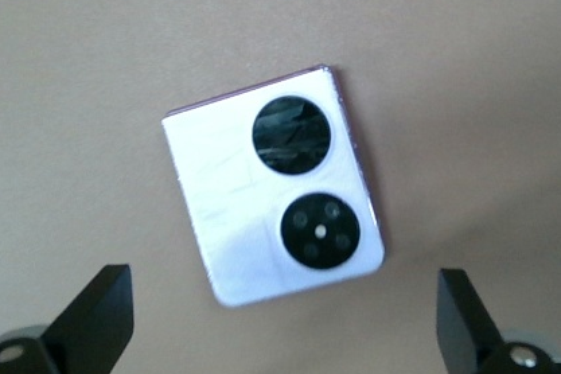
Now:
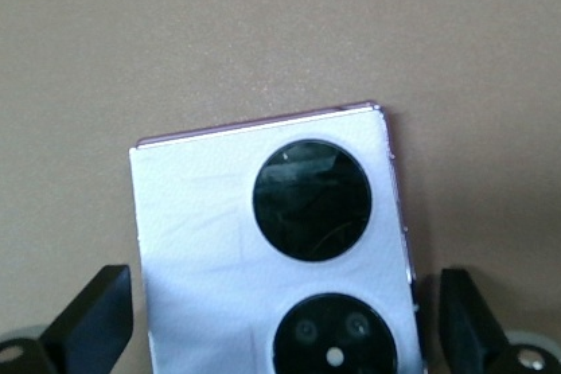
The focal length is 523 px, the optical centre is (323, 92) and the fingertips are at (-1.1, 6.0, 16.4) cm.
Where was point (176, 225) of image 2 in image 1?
[204, 165]
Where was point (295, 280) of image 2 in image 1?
[288, 188]
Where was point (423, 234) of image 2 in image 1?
[370, 147]
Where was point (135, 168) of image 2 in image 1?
[168, 132]
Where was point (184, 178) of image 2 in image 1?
[204, 133]
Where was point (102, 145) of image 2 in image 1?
[139, 119]
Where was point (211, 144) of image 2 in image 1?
[218, 109]
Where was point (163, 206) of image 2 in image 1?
[193, 154]
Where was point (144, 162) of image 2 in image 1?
[174, 127]
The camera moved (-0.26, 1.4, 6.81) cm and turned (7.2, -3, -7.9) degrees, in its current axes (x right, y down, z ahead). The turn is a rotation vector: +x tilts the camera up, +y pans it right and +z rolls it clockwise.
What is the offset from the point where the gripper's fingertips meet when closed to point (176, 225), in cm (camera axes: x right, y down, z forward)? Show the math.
In image 1: (204, 165)
Lens distortion: small
Corrected for the turn = (204, 165) rotated by (-7.2, 3, 7.9) degrees = (216, 217)
Shift in x = 216 − 176 = 40 px
Pixels from centre = 216 − 323 = -107 px
Depth = (focal length × move right − pixels from centre × move ahead) / shift = (523 × (-0.26) − (-107) × 6.81) / 40 = (-135.98 − (-728.67)) / 40 = 592.69 / 40 = 14.8 cm
Right of the camera = (x − centre x) × depth / focal length = (176 − 323) × 14.8 / 523 = -4.2 cm
Down from the camera = (y − centre y) × depth / focal length = (225 − 92) × 14.8 / 523 = 3.8 cm
Offset = (right, down, depth) − fingertips = (-4.2, 3.8, 14.8) − (-1.1, 6.0, 16.4) = (-3.1, -2.2, -1.6) cm
Between the fingers? no
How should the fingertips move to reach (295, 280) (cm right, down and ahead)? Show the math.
In image 1: (288, 188)
Lens distortion: small
Corrected for the turn = (288, 188) rotated by (-7.2, 3, 7.9) degrees = (297, 253)
Shift in y = 253 − 280 = -27 px
Pixels from centre = 253 − 92 = 161 px
Depth = (focal length × move down − pixels from centre × move ahead) / shift = (523 × 1.4 − 161 × 6.81) / (-27) = (732.2 − 1096.41) / (-27) = -364.21 / (-27) = 13.5 cm
Right of the camera = (x − centre x) × depth / focal length = (295 − 323) × 13.5 / 523 = -0.7 cm
Down from the camera = (y − centre y) × depth / focal length = (280 − 92) × 13.5 / 523 = 4.9 cm
Offset = (right, down, depth) − fingertips = (-0.7, 4.9, 13.5) − (-1.1, 6.0, 16.4) = (0.4, -1.1, -2.9) cm
Between the fingers? maybe
